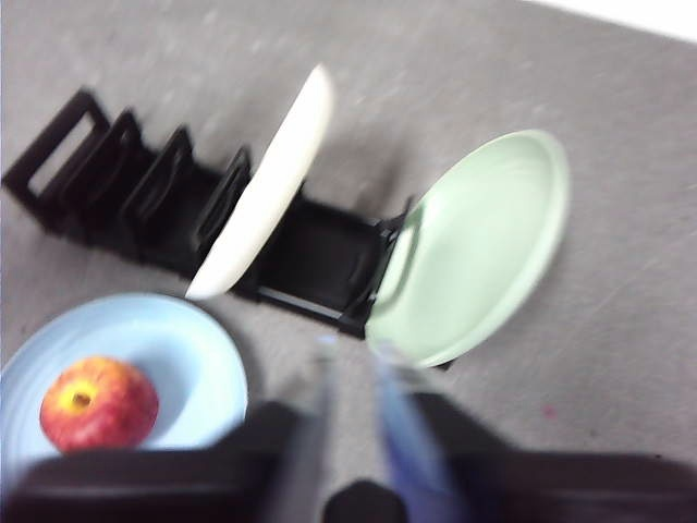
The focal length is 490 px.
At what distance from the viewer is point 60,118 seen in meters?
0.443

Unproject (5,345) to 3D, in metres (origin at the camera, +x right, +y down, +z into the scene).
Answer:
(-0.305, 0.075, 0.427)

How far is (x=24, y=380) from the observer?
1.326 ft

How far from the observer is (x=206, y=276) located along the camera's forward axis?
323mm

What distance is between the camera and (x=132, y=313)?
1.399 feet

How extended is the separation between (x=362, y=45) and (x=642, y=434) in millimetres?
521

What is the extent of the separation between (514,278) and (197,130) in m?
0.407

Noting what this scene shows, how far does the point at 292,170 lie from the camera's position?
12.03 inches

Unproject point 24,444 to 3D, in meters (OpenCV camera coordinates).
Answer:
(-0.258, 0.143, 0.381)

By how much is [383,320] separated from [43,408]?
0.840ft

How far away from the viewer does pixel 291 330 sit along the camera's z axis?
17.35 inches

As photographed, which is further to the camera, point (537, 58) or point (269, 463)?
point (537, 58)

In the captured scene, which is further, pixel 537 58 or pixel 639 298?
pixel 537 58

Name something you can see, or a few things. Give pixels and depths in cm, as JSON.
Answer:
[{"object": "rack", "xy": [142, 195], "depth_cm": 42.1}, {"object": "blue plate", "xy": [192, 360], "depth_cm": 41.9}, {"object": "apple", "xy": [98, 403], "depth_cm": 33.5}]

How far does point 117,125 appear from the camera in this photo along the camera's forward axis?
447 millimetres

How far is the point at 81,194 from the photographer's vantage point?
1.435ft

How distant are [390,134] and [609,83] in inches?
11.02

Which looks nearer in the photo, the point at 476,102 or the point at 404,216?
the point at 404,216
